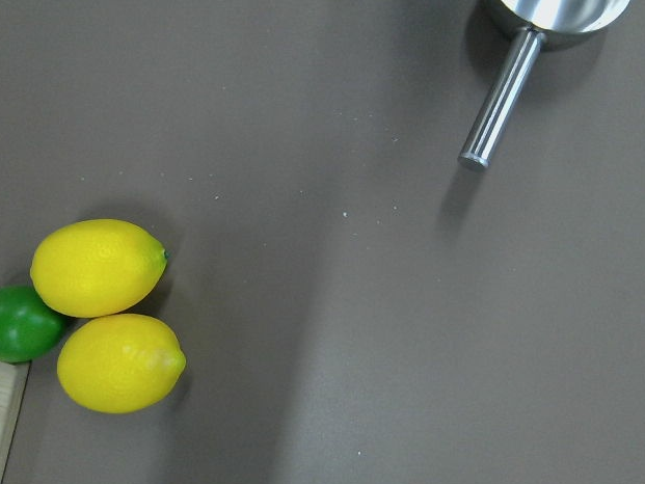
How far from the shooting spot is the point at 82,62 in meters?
0.374

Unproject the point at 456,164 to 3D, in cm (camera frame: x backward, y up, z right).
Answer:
(-34.9, 5.6, 9.8)

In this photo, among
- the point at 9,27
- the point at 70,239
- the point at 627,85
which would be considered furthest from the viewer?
the point at 9,27

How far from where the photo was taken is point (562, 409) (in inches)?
13.51

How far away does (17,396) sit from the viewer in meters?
0.371

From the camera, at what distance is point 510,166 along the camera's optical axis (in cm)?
34.6

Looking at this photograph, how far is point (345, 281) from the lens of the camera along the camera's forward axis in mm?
356

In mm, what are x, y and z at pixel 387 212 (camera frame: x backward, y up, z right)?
(-354, 22, 48)

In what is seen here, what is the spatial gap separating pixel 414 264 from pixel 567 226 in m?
0.112

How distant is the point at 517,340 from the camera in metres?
0.346

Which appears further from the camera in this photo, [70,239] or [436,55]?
[436,55]

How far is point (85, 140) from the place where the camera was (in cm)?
37.3

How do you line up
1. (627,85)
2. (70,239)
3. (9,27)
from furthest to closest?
(9,27)
(627,85)
(70,239)

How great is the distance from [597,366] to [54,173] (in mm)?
431

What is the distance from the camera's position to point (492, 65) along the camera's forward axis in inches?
13.66

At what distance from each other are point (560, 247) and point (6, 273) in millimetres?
421

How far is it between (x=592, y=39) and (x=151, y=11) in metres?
0.328

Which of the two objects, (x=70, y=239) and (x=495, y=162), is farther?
(x=495, y=162)

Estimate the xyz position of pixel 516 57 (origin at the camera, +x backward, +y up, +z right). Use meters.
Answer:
(-0.300, 0.116, 0.122)

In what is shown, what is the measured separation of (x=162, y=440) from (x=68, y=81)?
288 mm

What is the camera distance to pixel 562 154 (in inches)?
13.49

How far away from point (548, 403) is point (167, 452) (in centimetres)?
28.5

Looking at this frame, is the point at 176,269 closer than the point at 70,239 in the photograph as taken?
No
